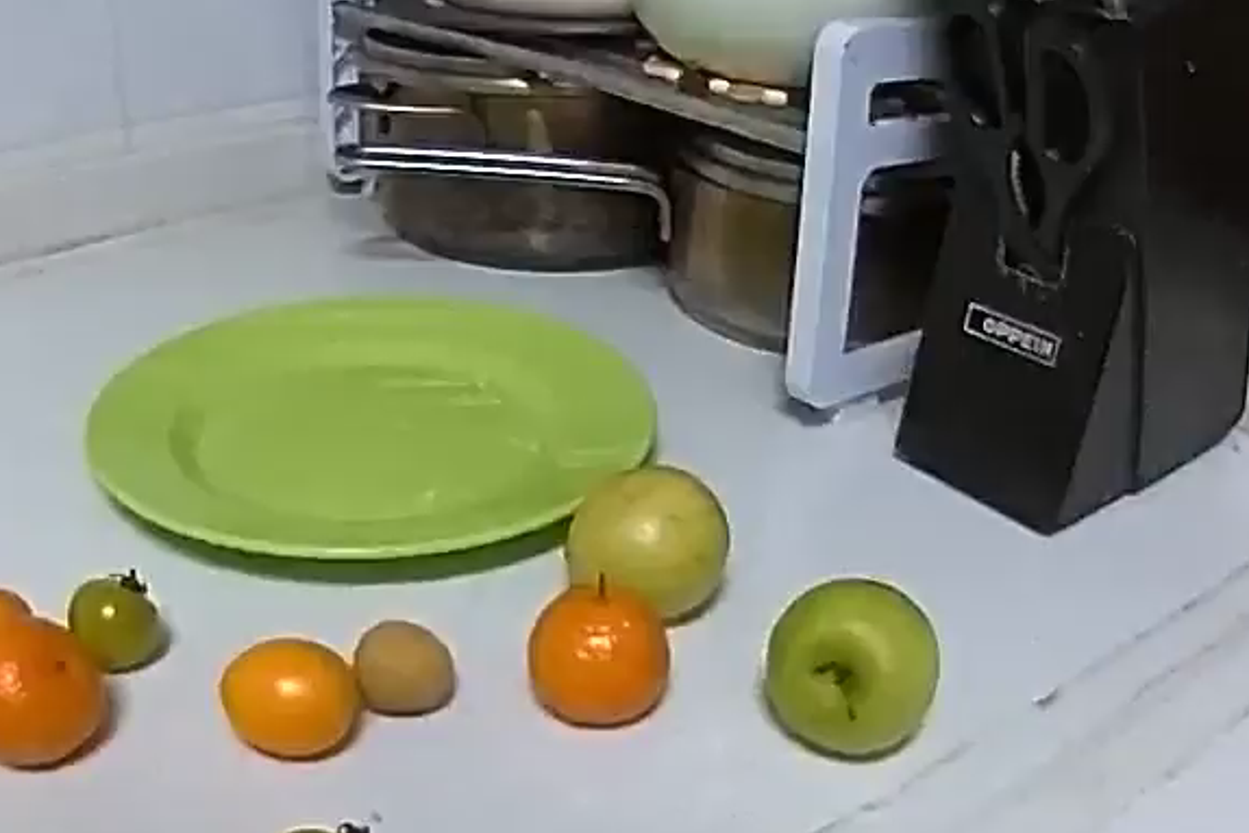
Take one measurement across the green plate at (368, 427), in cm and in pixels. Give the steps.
True size ≈ 21.9 cm
Opposite edges: (88, 429), (653, 429)
Size in pixels = 653 - 88 = 565 px
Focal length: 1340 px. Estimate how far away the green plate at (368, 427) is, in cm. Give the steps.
Distance from the camera = focal length × true size / size in pixels = 1340 × 21.9 / 565 = 51.9 cm
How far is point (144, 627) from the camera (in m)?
0.402
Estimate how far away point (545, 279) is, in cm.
69.5
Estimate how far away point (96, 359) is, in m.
0.607
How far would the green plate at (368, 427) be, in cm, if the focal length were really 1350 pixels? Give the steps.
Distance from the camera = focal length × true size / size in pixels = 1350 × 21.9 / 565 = 52.3 cm
